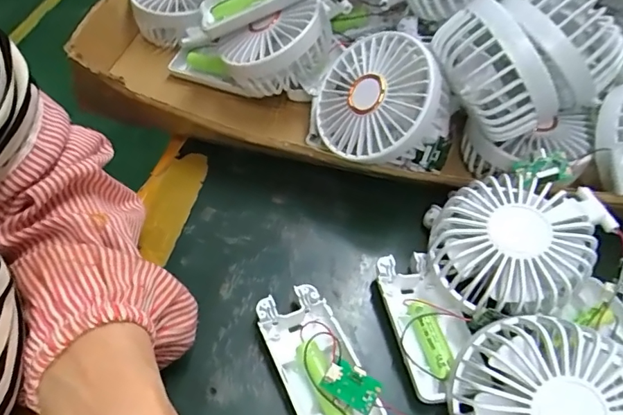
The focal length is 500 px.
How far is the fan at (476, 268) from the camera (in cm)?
29.9
